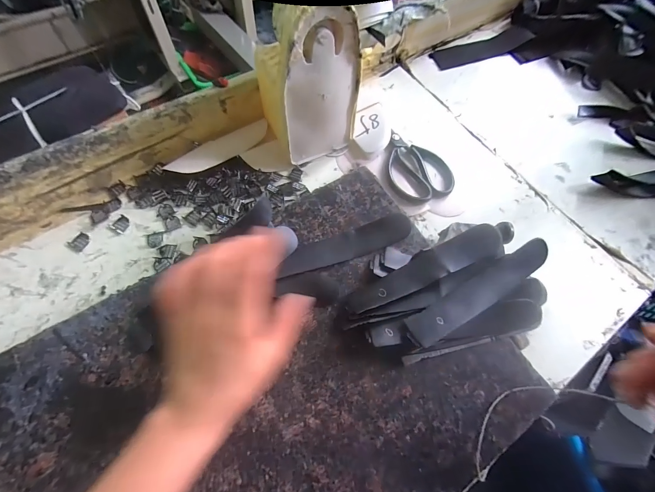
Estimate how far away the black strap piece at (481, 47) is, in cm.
59.9
